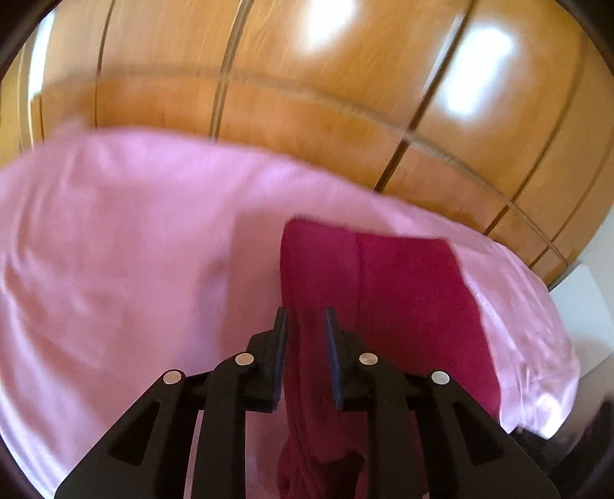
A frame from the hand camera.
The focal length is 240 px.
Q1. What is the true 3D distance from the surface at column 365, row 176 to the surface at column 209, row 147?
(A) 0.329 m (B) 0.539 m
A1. A

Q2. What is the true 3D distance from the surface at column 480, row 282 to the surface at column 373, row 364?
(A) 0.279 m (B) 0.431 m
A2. B

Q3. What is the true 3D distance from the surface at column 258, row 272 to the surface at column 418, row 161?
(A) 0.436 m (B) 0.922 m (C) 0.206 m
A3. A

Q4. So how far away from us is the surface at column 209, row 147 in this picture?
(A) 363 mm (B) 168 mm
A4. A

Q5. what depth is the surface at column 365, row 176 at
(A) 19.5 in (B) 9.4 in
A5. A

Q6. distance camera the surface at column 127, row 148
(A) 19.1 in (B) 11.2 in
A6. B

